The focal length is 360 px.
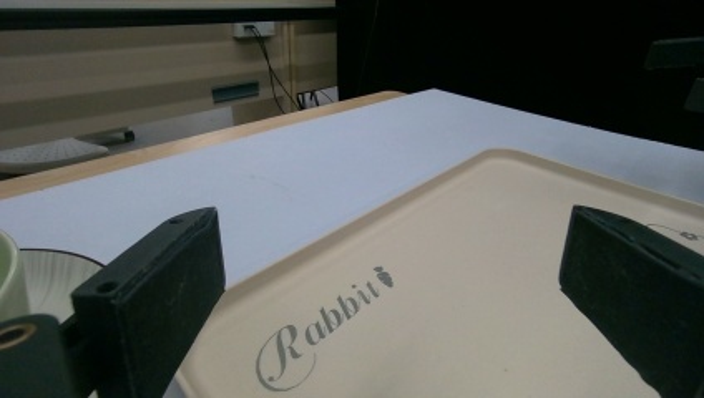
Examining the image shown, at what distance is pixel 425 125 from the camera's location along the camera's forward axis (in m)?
0.496

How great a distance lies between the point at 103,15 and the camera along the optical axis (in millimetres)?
857

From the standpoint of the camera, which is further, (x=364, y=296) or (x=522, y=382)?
(x=364, y=296)

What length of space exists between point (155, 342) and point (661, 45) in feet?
1.471

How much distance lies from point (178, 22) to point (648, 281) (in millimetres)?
1168

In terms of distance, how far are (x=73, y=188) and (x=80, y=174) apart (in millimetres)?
83

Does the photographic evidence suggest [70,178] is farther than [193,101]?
No

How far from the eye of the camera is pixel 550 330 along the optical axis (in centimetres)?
20.0

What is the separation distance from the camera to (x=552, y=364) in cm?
18.2

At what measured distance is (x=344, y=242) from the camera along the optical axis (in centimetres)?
25.7

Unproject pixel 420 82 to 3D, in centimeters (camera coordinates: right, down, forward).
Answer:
(23.3, -39.9, 122.3)

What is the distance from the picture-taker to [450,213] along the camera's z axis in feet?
0.989

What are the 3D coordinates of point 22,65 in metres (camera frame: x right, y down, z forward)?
(-0.914, -0.371, 0.993)

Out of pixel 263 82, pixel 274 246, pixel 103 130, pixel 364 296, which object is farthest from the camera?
pixel 263 82

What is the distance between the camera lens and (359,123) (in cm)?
49.3

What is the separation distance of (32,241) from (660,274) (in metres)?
0.337

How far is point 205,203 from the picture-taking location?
11.91 inches
